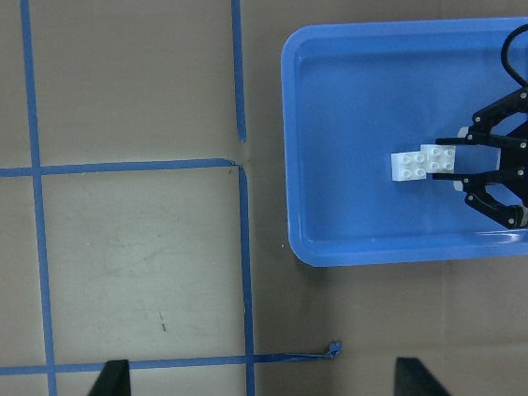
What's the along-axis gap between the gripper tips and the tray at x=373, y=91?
36.3 cm
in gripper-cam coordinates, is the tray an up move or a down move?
Up
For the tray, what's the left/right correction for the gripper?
Right by 15.4 cm
